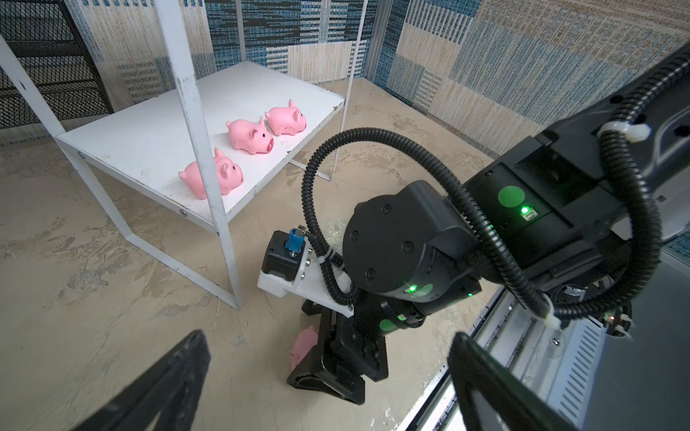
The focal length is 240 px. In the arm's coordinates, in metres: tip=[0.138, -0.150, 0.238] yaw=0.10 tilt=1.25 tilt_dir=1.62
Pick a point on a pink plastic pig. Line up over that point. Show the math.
Pink plastic pig: pixel (286, 119)
Going straight down, the gripper lands at: (297, 421)
Offset right in the picture ~ -0.043 m
Offset up in the picture ~ 0.239 m
Picture right, in the arm's axes = (cos(yaw), sin(yaw)) = (cos(0.10), sin(0.10)) = (0.995, 0.100)
Picture up, in the arm's axes = (-sin(yaw), cos(yaw)) = (-0.100, 0.995)
Move = offset right * picture right + offset up * picture up = -0.043 * (0.995, 0.100) + 0.239 * (-0.100, 0.995) = (-0.067, 0.234) m
Goal = tip + move = (0.138, -0.150) + (-0.067, 0.234) = (0.071, 0.084) m
Distance to move = sqrt((-0.067)**2 + 0.234**2) = 0.243 m
Already lined up (within 0.02 m)? 0.243 >= 0.02, so no
